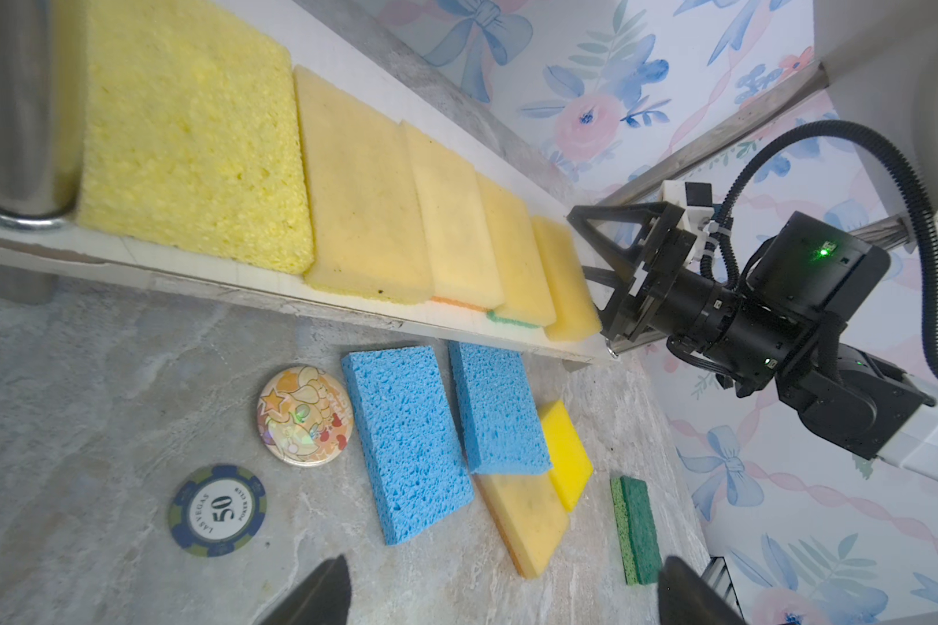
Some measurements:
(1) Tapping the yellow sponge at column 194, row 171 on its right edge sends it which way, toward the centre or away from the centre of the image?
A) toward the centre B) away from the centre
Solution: B
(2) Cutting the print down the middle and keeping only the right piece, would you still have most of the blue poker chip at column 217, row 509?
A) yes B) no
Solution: B
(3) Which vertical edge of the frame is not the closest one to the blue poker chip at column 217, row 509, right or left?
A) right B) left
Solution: A
